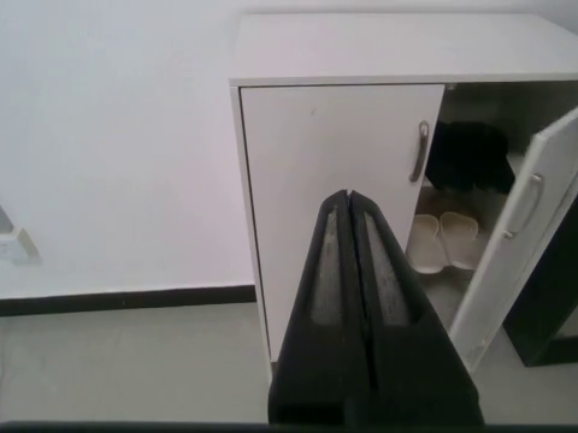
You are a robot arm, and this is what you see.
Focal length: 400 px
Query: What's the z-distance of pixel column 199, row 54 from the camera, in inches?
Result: 24.5 in
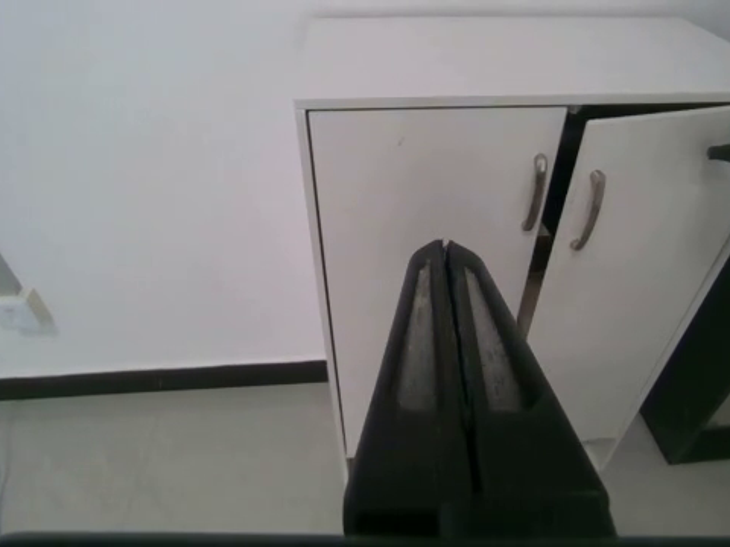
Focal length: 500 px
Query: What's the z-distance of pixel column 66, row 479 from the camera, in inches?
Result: 36.2 in
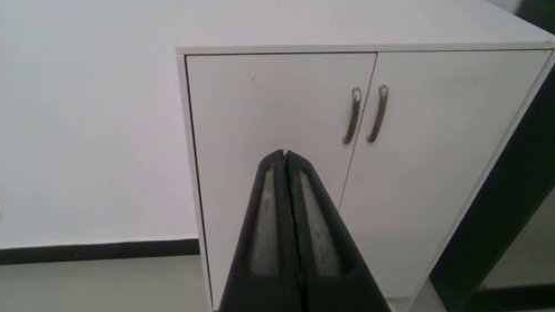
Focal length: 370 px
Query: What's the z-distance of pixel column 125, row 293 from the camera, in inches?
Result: 35.4 in
